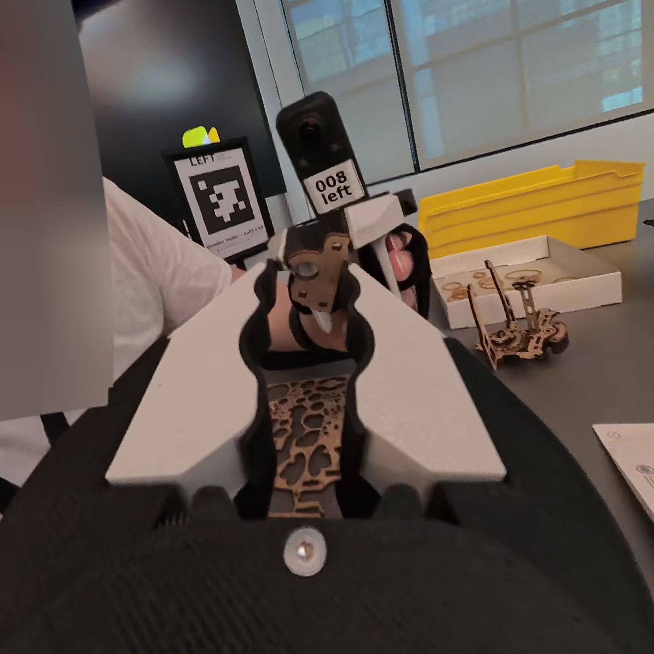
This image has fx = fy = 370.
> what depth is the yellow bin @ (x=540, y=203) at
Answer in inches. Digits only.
20.4
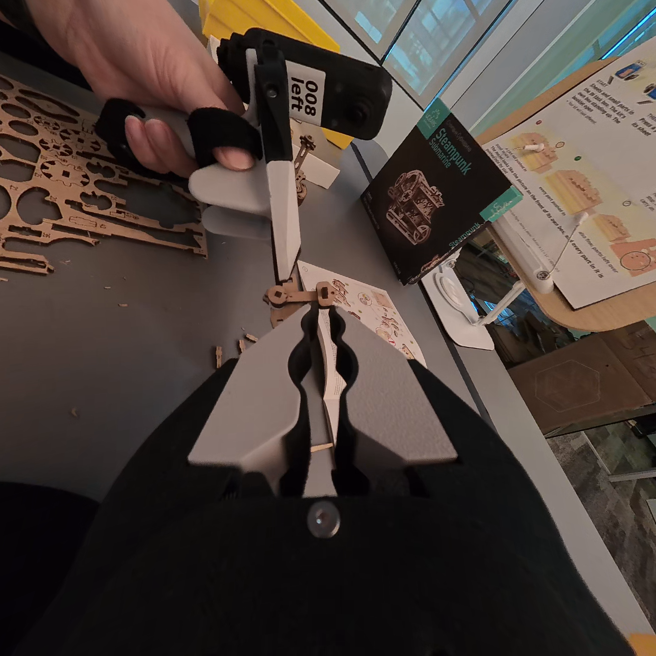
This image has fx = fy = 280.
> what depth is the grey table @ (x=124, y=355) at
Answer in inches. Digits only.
6.1
